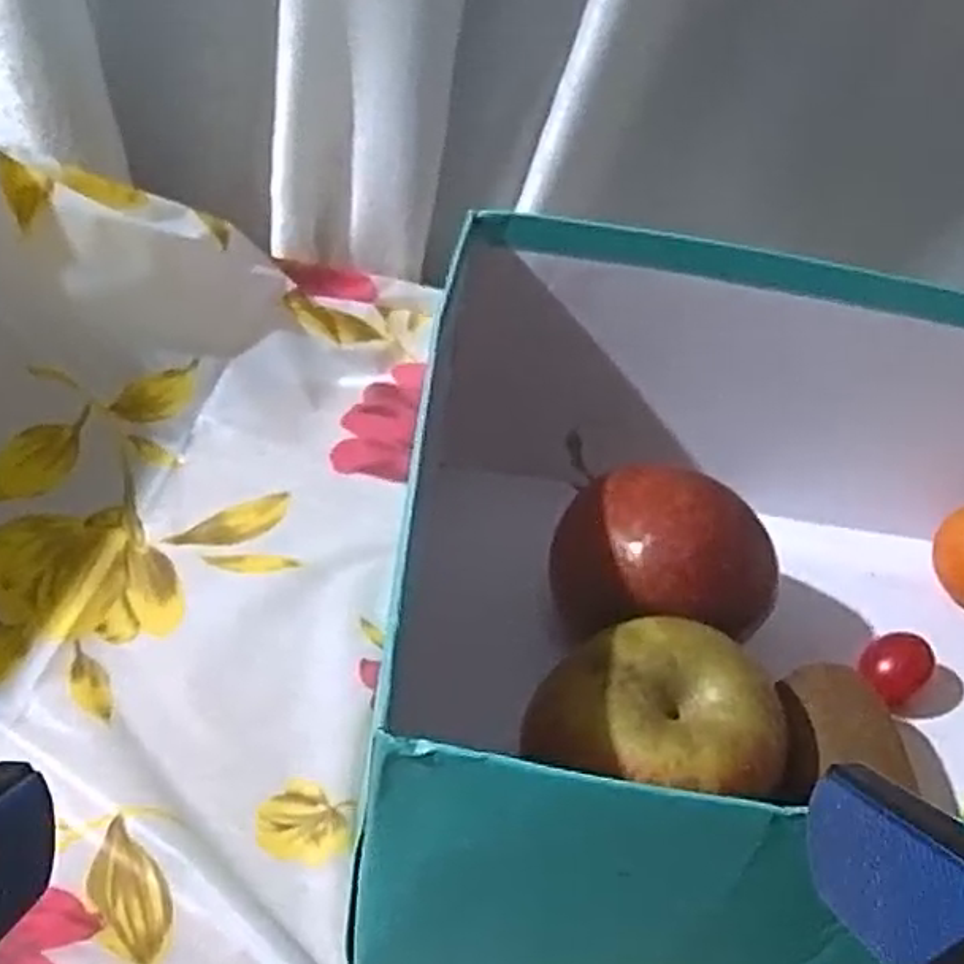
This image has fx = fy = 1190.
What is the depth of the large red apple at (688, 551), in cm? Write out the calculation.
Real size ≈ 6.7 cm
Edge pixels: (551, 548), (774, 553)
Apparent size = √((774 - 551)² + (553 - 548)²) = 223 px
Depth = focal length × real size / apparent size = 1190 × 6.7 / 223 = 35.8 cm
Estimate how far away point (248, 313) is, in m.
0.447
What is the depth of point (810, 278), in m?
0.366
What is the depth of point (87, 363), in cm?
41.4
